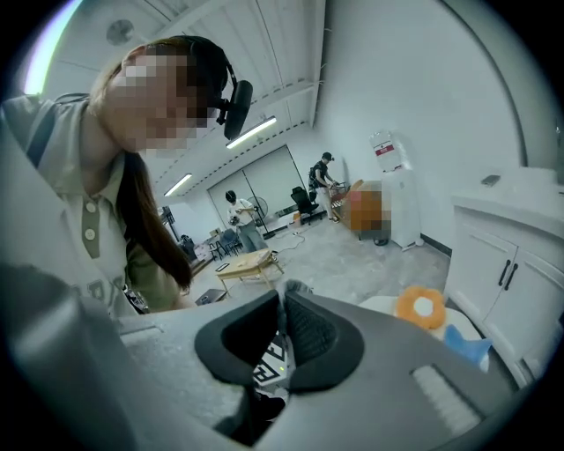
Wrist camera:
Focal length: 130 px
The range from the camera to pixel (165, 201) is 3.77 meters.
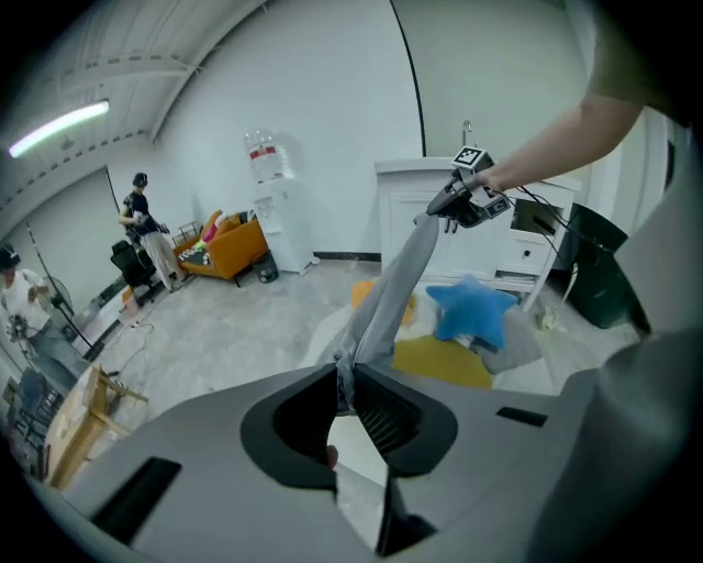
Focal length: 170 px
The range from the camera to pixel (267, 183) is 1.11 meters.
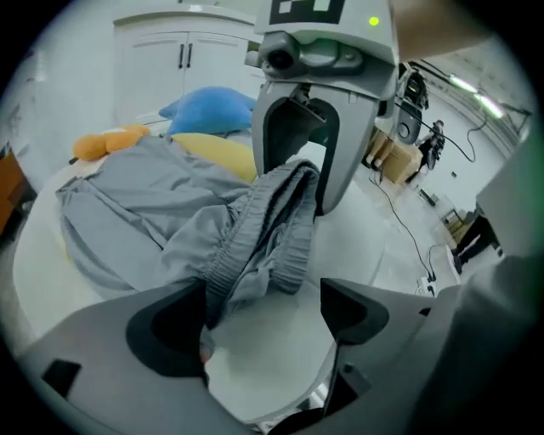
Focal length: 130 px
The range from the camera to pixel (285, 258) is 0.10 meters.
